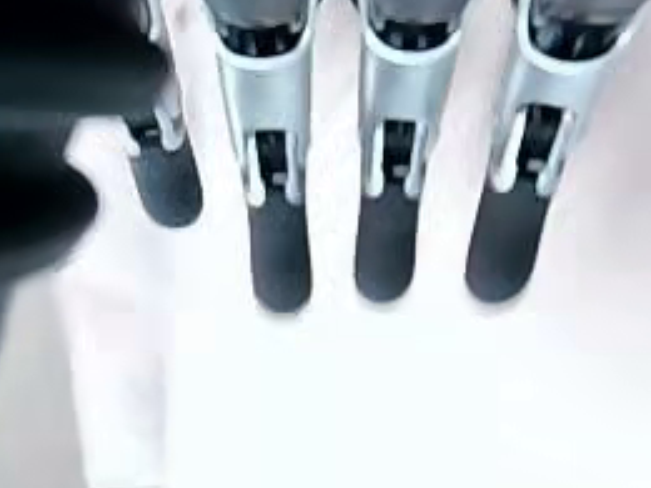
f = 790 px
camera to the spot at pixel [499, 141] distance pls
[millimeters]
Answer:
I'd estimate 145mm.
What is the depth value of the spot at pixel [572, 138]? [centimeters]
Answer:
Around 14.6cm.
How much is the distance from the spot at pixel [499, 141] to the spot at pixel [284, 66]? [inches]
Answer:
Close to 1.6in.
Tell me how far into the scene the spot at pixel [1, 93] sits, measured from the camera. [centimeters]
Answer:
Estimated at 6.2cm.
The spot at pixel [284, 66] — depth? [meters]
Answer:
Looks like 0.136m.
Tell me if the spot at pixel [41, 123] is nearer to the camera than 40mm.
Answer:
no
